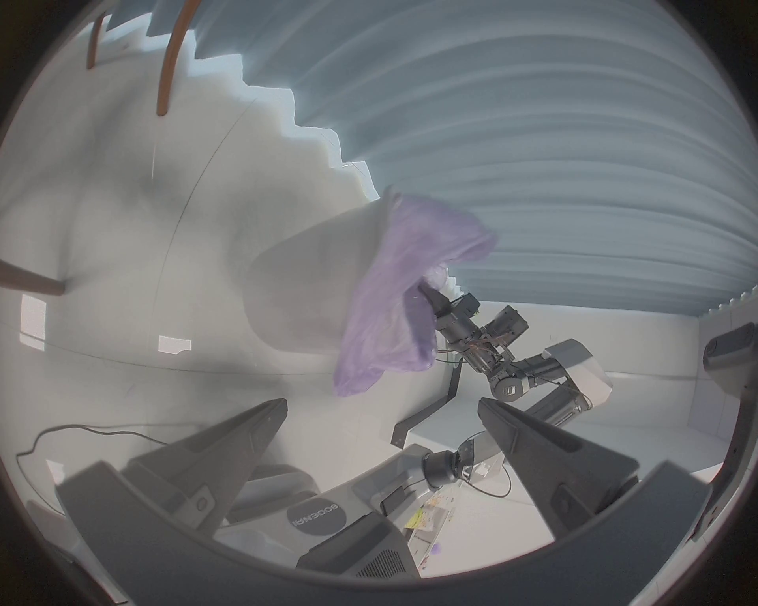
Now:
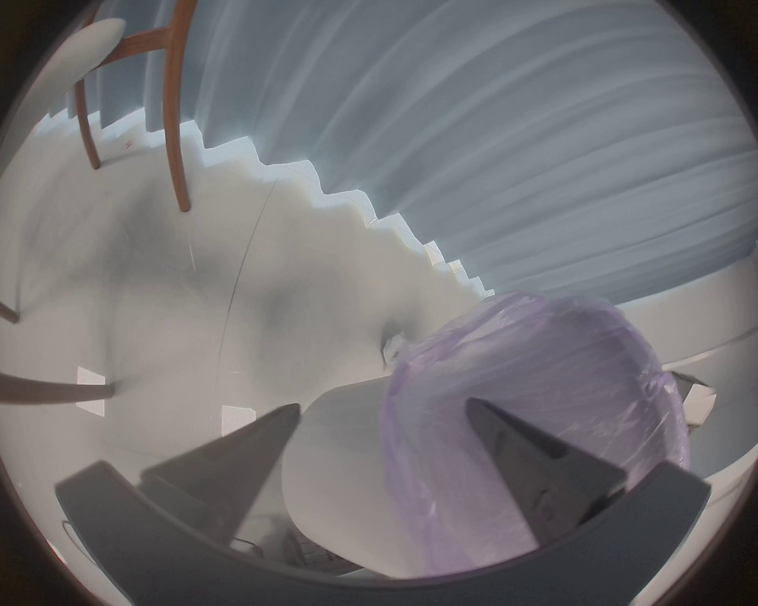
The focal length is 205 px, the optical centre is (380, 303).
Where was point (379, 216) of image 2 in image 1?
[344, 159]
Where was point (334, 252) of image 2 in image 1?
[292, 182]
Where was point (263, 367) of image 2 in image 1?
[203, 277]
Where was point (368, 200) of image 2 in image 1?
[338, 141]
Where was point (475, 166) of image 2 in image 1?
[447, 138]
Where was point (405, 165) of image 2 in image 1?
[381, 118]
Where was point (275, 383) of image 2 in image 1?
[213, 293]
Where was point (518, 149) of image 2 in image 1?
[490, 136]
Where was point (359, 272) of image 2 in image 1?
[311, 206]
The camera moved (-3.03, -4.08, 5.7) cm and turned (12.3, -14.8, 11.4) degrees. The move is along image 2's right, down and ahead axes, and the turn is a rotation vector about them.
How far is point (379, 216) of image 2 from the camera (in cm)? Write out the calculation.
Match in image 1: (344, 159)
Lens distortion: too large to triangulate
Depth ≈ 66.3 cm
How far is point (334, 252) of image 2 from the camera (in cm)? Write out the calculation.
Match in image 1: (292, 182)
Lens distortion: too large to triangulate
Depth ≈ 58.0 cm
